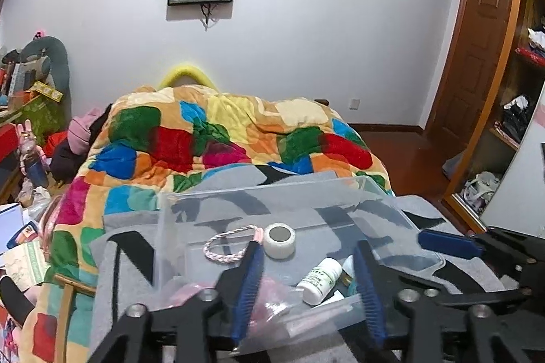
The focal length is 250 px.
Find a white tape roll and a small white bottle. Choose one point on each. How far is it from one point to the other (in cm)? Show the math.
White tape roll: at (278, 242), depth ≈ 27.2 cm
Small white bottle: at (321, 278), depth ≈ 23.3 cm
Offset across the image ≈ 5.4 cm
Depth offset = 27.2 − 23.3 = 3.9 cm
Straight-line distance = √(offset across the image² + depth offset²) = √(5.4² + 3.9²) = 6.7 cm
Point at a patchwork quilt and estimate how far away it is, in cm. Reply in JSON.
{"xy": [167, 139], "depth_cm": 59.6}
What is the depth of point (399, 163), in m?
1.835
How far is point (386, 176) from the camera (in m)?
0.714
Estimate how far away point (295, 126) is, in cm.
81.7
